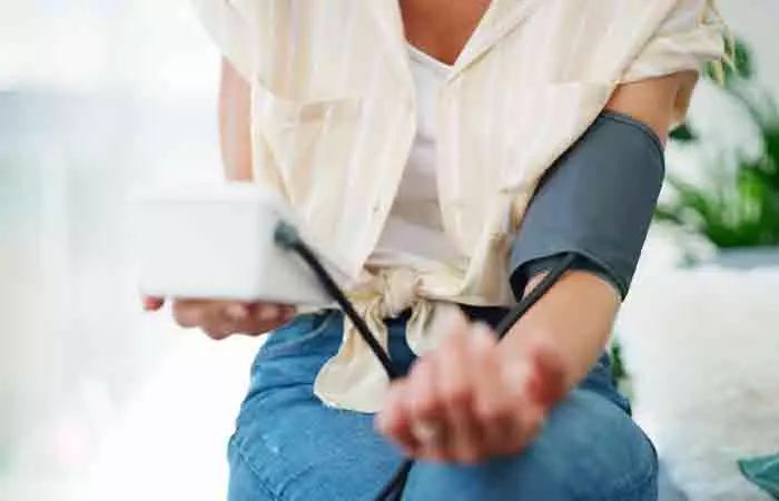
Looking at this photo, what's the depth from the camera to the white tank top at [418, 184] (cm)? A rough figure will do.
157

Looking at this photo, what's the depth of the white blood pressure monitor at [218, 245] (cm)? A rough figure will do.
125

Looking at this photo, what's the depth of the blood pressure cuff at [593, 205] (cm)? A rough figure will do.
141

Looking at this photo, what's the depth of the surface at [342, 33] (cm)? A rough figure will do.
157

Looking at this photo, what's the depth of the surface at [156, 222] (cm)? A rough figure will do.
125

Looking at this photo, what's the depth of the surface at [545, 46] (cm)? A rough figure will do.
152

